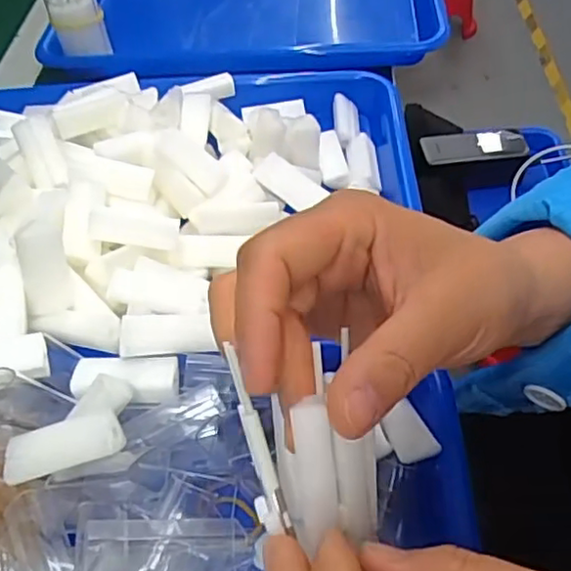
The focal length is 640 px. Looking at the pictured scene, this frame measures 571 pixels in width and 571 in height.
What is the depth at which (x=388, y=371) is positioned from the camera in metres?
0.185

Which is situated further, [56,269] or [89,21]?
[89,21]

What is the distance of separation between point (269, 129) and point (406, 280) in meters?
0.199

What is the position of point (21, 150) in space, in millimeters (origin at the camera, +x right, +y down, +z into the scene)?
(-152, -78, 370)

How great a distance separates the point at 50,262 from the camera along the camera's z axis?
11.97 inches

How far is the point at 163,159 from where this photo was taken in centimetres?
36.7

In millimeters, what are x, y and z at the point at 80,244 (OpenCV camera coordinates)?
(-104, -21, 325)

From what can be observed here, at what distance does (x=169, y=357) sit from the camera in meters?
0.287

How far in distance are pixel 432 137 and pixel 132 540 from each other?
664 mm

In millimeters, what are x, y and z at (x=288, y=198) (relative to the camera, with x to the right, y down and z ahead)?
(2, -52, 379)

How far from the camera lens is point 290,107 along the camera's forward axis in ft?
1.513

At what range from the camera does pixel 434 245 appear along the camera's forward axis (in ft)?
0.697

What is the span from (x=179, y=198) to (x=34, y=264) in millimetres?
95

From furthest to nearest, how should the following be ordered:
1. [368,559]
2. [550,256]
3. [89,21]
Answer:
[89,21] > [550,256] > [368,559]

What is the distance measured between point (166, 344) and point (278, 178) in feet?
0.452

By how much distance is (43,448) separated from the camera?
25.0 cm

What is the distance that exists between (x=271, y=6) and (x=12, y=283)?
0.393 metres

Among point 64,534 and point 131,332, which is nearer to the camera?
point 64,534

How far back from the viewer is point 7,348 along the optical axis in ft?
0.910

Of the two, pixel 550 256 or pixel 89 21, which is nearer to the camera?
pixel 550 256

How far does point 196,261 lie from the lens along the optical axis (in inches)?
13.76

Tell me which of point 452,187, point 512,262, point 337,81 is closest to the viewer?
point 512,262

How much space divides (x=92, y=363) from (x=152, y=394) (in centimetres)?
3.3
